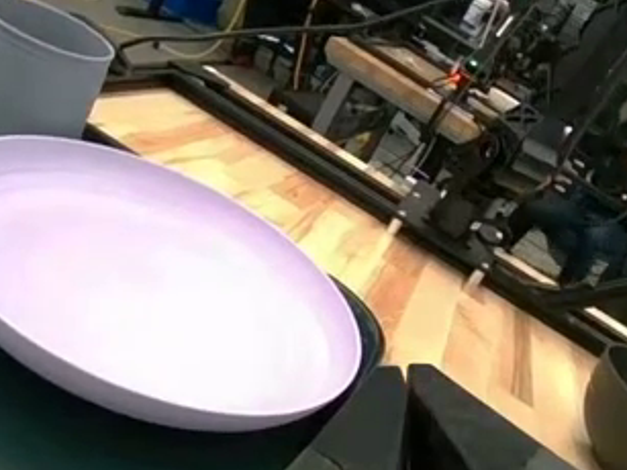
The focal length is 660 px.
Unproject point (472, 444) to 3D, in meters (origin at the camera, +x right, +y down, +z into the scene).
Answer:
(0.018, 0.024, 0.073)

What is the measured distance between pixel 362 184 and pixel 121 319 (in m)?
0.485

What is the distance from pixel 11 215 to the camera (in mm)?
389

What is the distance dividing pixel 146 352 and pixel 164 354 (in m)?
0.010

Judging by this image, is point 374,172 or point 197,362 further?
point 374,172

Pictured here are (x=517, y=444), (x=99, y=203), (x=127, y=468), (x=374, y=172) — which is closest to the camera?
(x=517, y=444)

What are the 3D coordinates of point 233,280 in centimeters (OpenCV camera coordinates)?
(-5.5, 3.3, 46.6)

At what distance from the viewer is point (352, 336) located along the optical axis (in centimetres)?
42.4

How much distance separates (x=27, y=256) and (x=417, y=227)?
1.540ft

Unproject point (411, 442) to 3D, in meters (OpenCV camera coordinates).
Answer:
(0.013, 0.027, 0.085)

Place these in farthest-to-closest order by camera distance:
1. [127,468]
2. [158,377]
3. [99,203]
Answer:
[99,203]
[158,377]
[127,468]

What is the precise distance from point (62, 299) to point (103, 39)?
0.694 ft

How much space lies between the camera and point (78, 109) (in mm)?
452

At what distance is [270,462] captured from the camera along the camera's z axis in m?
0.335

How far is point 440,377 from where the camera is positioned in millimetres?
98

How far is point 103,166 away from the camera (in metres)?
0.460

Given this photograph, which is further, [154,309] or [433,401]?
[154,309]

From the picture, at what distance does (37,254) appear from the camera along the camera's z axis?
38.2 centimetres

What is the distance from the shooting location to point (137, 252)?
441 mm

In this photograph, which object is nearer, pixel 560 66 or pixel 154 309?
pixel 154 309

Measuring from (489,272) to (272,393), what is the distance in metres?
0.442

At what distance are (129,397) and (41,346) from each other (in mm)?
40

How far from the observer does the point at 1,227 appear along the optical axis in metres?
0.378
